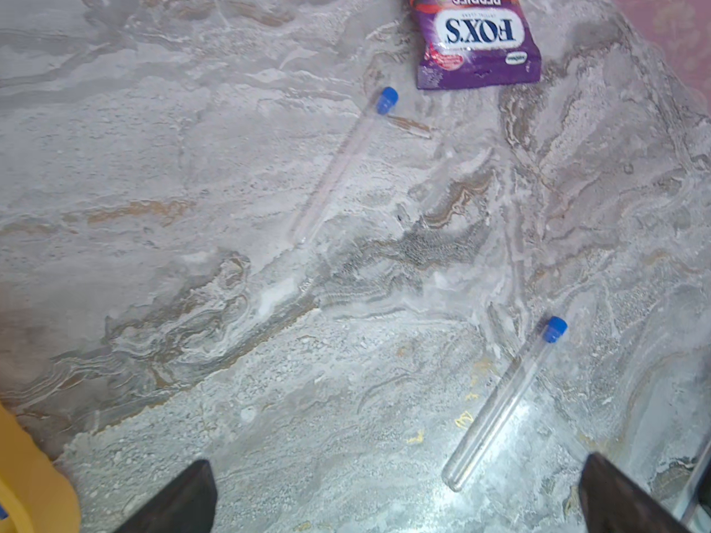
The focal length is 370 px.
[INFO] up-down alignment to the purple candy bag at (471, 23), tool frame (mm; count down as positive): -119
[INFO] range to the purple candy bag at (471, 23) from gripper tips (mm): 371
